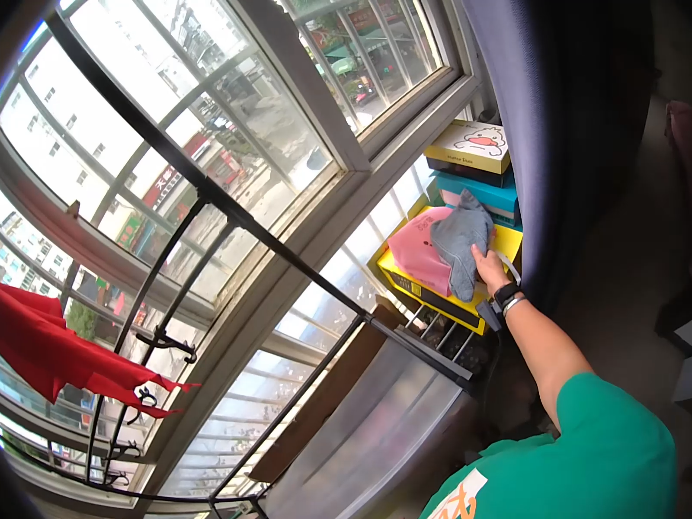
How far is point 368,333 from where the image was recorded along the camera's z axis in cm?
68.2

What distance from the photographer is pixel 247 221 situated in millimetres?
285

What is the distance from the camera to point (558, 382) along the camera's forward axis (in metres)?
0.241

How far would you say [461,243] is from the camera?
55.7 centimetres

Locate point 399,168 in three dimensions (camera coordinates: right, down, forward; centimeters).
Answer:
(12.3, -21.5, 59.0)

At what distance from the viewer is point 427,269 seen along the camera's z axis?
24.15 inches

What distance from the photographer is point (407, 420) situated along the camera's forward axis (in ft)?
1.781

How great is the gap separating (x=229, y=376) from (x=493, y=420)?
82.0 centimetres

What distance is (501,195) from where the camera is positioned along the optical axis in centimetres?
56.7

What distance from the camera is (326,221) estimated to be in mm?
531

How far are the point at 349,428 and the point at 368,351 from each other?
0.218 meters

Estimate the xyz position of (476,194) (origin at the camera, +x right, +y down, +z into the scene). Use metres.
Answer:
(0.339, -0.174, 0.622)

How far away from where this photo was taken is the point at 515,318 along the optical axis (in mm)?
371

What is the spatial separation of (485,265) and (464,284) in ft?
0.213

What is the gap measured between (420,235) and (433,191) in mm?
252

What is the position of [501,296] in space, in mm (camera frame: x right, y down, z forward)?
(275, 65, 411)
